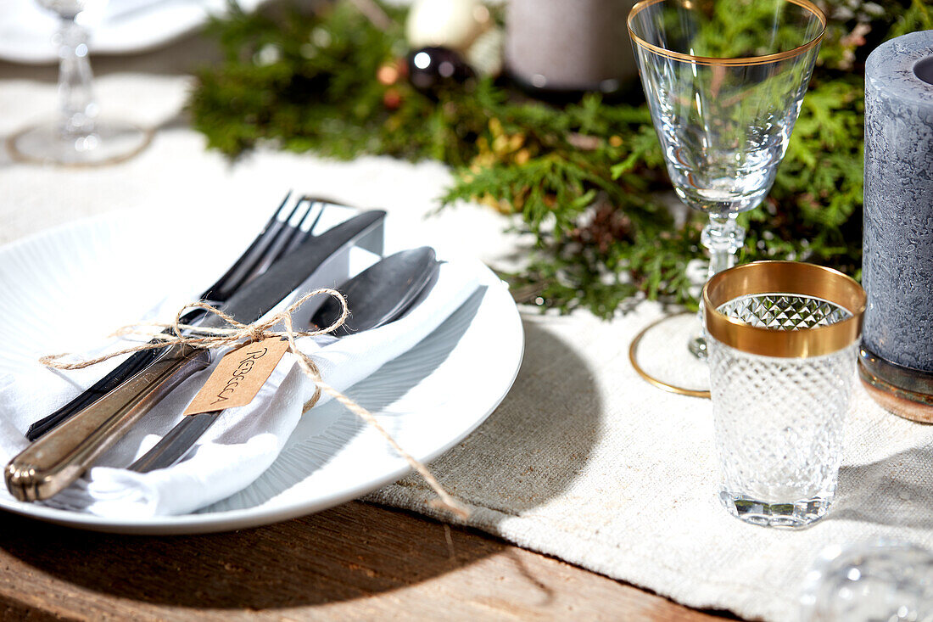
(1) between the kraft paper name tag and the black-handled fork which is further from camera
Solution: the black-handled fork
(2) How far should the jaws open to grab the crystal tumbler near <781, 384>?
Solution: about 5.4 centimetres
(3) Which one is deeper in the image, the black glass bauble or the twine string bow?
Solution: the black glass bauble
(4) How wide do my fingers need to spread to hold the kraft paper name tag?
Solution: about 2.1 centimetres
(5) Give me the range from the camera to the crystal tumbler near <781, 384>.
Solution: about 51.4 centimetres
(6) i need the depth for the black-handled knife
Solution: about 56.7 centimetres
